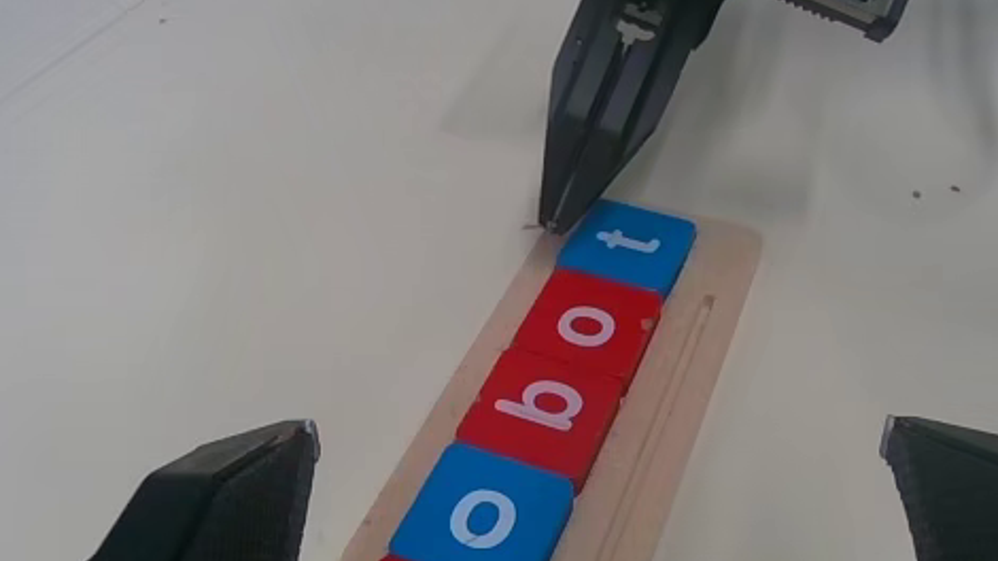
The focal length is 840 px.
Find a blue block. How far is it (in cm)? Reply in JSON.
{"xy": [485, 521], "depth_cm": 17.4}
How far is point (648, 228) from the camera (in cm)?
23.5
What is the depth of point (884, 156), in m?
0.26
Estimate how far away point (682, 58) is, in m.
0.22
